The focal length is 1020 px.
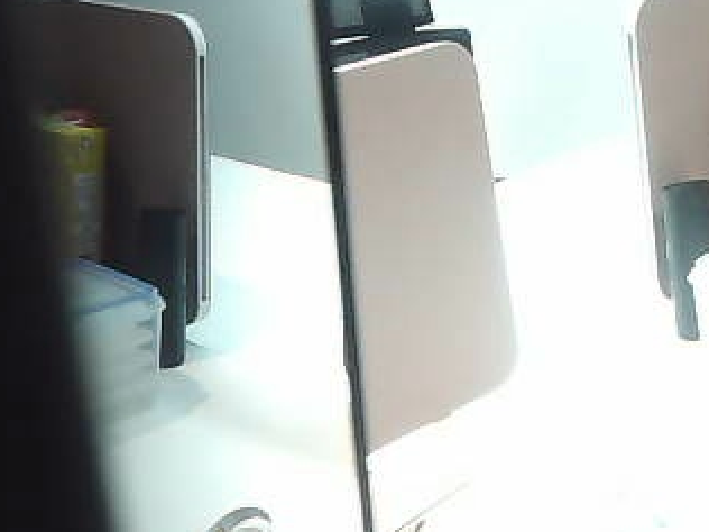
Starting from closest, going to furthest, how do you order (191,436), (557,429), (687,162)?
(191,436)
(557,429)
(687,162)

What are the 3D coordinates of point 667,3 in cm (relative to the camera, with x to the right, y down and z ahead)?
(31.2, -26.1, 102.6)

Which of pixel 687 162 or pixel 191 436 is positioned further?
pixel 687 162

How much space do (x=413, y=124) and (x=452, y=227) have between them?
0.102 m

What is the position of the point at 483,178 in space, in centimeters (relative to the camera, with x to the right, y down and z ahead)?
(11.9, -8.1, 94.4)

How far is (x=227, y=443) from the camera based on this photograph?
800mm

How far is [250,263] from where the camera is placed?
792 millimetres

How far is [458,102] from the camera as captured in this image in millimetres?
915

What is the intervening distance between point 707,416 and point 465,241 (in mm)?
269

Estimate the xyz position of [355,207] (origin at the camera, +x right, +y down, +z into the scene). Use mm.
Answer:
(1, -48, 853)

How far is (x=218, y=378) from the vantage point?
0.788 metres

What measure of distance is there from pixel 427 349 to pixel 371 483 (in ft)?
0.437

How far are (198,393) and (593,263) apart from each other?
0.740m

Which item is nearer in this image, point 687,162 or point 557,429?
point 557,429

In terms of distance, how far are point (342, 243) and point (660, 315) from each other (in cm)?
47.2

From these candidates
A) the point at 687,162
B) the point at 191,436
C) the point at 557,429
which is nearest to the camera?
the point at 191,436

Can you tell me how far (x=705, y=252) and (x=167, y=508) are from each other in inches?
24.61

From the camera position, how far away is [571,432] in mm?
906

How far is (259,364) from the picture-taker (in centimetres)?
80.8

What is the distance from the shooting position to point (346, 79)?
32.95 inches

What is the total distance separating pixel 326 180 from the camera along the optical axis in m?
0.827

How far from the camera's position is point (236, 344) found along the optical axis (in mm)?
794
